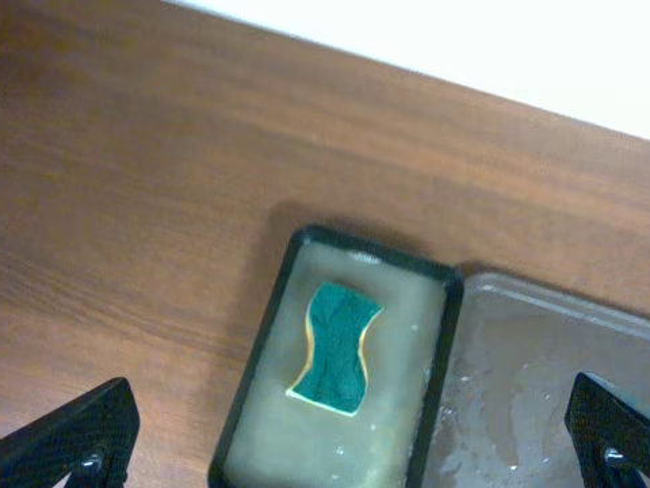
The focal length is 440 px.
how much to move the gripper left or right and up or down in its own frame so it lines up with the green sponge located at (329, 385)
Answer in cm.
Left 2.5 centimetres, down 23.3 centimetres

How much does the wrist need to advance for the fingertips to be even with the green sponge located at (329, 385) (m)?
0.247 metres

